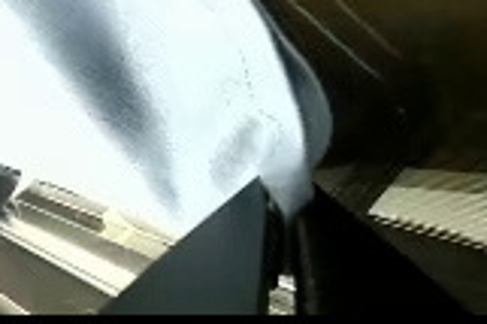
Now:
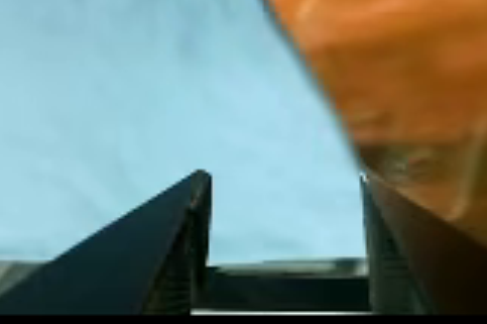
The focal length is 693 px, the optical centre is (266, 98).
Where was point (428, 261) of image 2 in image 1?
on the gripper
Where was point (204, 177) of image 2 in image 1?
on the gripper
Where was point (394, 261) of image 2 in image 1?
on the gripper
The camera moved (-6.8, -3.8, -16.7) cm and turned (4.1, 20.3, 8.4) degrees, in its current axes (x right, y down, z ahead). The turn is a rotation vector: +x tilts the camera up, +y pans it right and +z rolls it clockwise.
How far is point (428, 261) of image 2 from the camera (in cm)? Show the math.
Match in image 1: it moves with the camera, so can't triangulate
Depth by eye: about 11.5 cm
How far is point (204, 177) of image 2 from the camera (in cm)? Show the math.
Match in image 1: it moves with the camera, so can't triangulate
Depth by eye: about 15.9 cm
